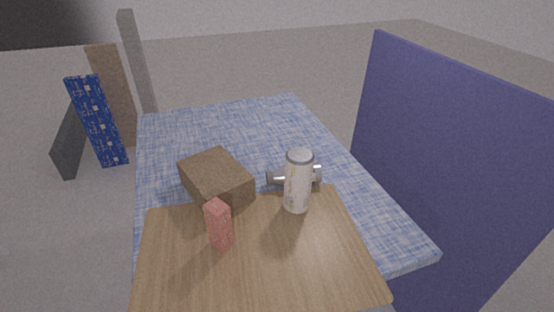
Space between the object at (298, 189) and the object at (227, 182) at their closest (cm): 5.9
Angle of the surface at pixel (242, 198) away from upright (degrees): 0
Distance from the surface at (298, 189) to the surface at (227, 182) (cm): 13.9
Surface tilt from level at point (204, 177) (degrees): 0
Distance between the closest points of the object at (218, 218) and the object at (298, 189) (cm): 12.4
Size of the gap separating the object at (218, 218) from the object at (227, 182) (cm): 3.2
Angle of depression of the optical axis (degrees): 37
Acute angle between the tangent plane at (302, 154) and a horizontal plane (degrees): 0
